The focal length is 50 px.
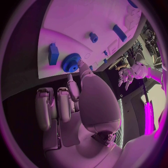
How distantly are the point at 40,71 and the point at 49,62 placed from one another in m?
0.060

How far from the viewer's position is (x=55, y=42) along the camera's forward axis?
0.064 meters

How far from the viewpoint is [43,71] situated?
100 millimetres

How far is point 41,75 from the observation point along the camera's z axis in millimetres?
104

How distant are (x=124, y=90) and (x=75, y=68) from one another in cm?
316.8

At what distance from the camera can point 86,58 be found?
0.167 metres

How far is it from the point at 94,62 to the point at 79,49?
146 millimetres

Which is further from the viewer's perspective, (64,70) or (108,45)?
(108,45)

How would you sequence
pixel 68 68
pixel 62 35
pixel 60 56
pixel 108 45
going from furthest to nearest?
pixel 108 45 > pixel 68 68 > pixel 60 56 > pixel 62 35

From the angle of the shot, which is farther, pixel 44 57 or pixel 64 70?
pixel 64 70

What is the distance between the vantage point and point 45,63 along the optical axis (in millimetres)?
87

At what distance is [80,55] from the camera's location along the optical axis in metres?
0.134

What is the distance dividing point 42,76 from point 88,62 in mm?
182

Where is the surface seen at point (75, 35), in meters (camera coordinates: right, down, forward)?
(-0.012, -0.065, 0.064)

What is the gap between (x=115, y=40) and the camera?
13.8 centimetres

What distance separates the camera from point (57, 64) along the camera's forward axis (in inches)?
4.48

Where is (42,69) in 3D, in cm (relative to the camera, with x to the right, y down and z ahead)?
(-10.1, -3.0, 9.2)
